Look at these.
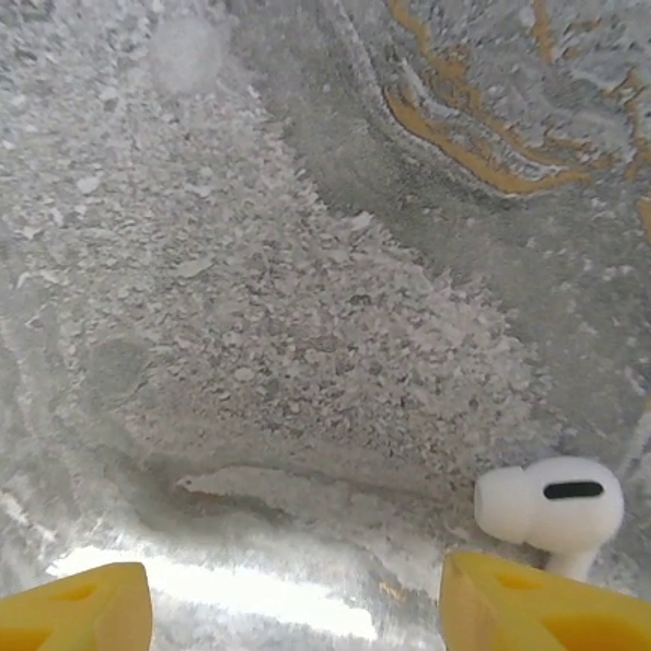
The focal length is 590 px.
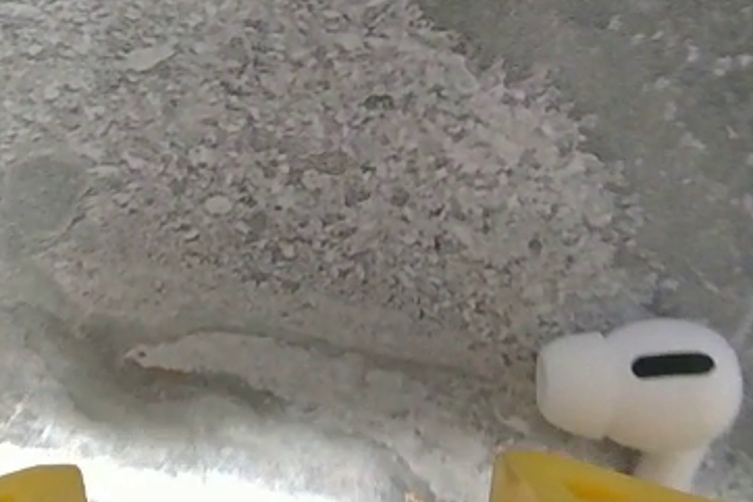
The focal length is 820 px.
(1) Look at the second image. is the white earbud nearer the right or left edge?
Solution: Right.
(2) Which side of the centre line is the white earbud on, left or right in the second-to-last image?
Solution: Right.
